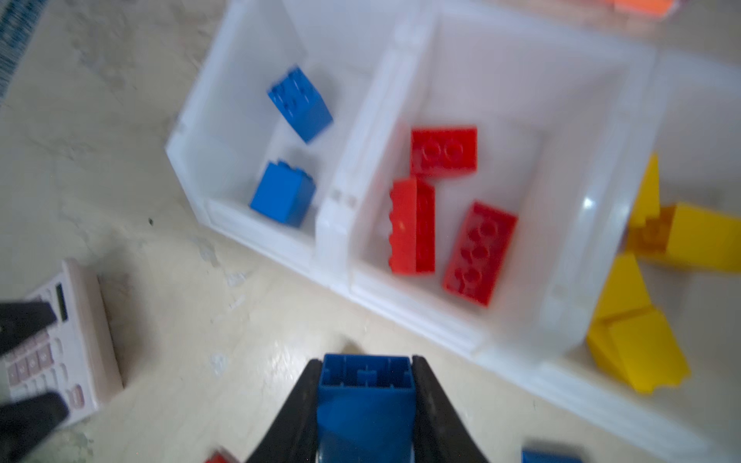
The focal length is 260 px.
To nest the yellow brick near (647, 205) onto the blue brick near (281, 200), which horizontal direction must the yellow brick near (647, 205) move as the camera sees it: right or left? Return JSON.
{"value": "left"}
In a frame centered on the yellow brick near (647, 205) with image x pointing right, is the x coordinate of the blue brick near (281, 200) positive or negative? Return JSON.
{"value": "negative"}
